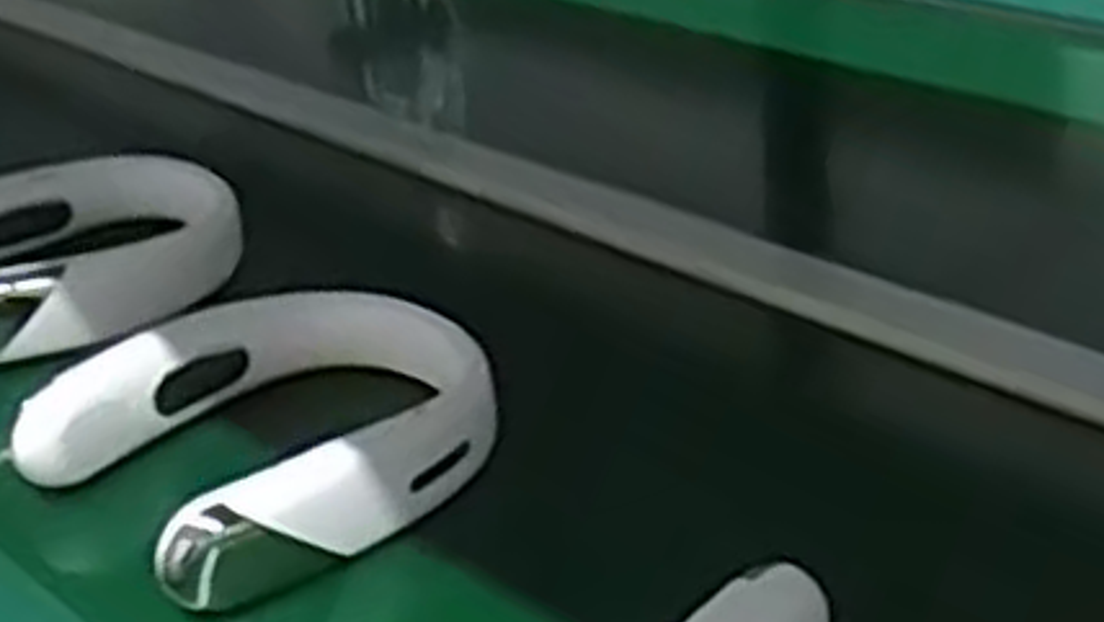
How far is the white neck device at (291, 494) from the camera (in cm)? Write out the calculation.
Edge pixels: (38, 485), (434, 312)
Physical size ≈ 20.9 cm
Size in pixels = √((434 − 38)² + (485 − 312)²) = 432 px
Focal length ≈ 1620 px
Distance = focal length × physical size / size in pixels = 1620 × 20.9 / 432 = 78.4 cm
